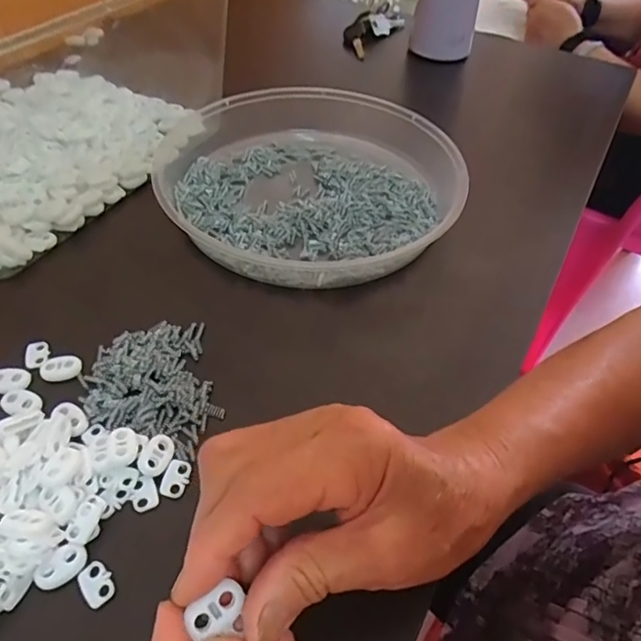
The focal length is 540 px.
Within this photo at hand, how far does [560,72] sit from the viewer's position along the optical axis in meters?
0.712

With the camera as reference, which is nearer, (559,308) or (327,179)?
(327,179)

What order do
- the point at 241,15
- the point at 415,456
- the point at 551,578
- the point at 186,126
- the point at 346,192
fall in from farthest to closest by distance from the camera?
the point at 241,15 > the point at 186,126 > the point at 346,192 > the point at 551,578 > the point at 415,456

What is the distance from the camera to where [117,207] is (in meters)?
0.429

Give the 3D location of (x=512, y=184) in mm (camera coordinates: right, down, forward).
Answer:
(330, -234, 923)

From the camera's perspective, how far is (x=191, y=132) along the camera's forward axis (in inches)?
19.57

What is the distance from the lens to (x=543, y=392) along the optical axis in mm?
262

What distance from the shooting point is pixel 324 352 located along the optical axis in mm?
340

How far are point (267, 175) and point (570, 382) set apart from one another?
0.994 ft

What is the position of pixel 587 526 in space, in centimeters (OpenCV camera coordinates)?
(17.8, 13.7, 35.8)

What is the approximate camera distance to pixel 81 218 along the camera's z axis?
40.3 cm

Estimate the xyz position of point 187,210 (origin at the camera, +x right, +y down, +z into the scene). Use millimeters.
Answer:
(-102, -84, 411)

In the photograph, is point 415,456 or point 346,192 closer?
point 415,456

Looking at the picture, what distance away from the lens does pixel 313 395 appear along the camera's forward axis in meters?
0.321

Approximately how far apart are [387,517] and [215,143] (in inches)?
15.93

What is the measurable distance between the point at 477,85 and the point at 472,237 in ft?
1.472

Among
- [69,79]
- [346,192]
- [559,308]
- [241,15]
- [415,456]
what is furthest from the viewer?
[559,308]

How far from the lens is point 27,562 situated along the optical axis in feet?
0.769

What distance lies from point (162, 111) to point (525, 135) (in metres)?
0.574

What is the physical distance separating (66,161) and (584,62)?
2.062ft

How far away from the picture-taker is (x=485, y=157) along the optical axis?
35.02 inches

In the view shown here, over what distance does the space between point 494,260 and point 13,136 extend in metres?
0.418
